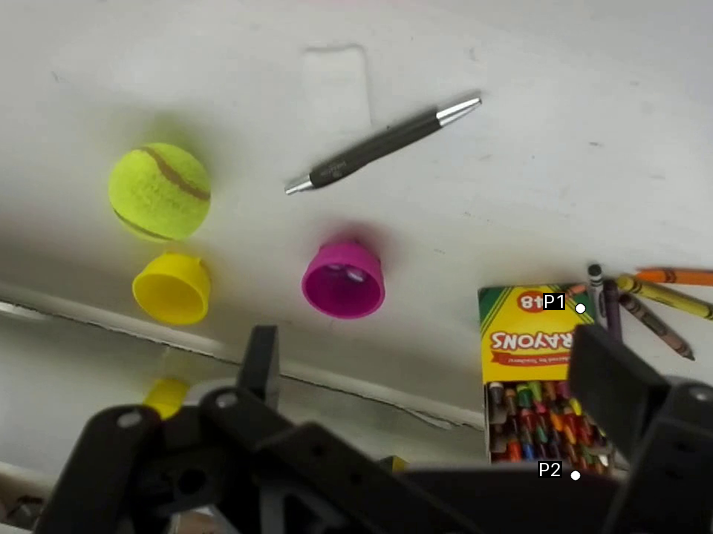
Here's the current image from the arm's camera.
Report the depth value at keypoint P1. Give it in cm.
37.8

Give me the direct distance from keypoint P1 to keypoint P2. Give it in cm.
30.3

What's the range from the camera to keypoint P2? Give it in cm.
9.7

